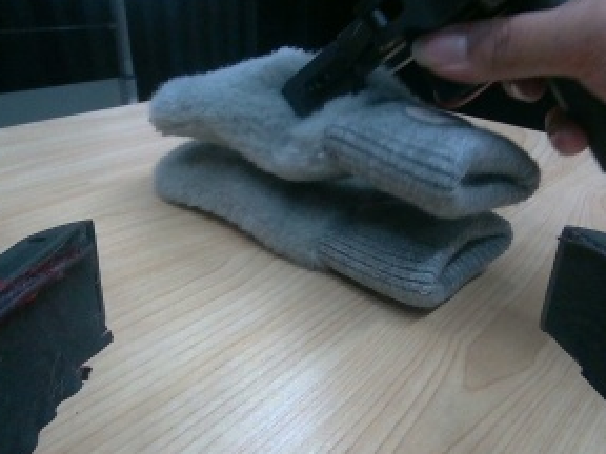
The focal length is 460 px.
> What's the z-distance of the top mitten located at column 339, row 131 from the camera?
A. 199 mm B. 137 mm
A
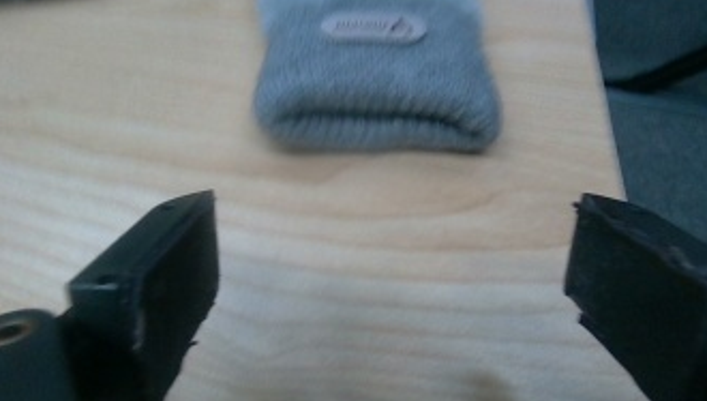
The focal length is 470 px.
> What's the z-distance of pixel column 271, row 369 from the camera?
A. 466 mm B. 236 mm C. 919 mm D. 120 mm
D
